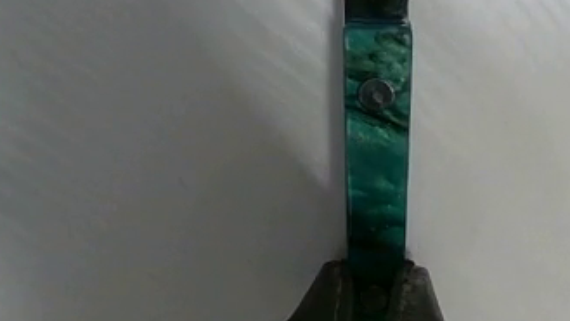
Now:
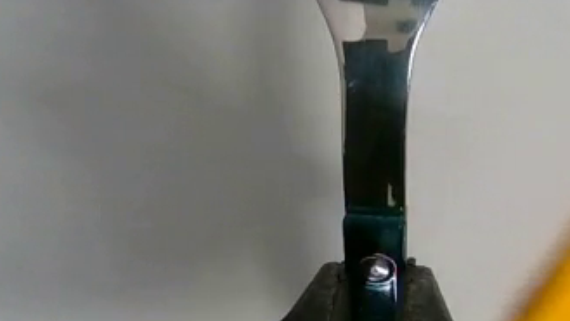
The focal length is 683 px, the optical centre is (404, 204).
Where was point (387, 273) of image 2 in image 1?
moved
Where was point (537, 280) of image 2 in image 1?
out of view
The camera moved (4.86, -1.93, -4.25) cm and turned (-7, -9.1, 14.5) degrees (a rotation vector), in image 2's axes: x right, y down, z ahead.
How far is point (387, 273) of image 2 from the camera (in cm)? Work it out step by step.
In image 1: it moved, so can't triangulate
Depth ≈ 13.2 cm
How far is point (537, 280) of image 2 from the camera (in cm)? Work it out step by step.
In image 1: out of view, so can't triangulate
Depth ≈ 21.8 cm
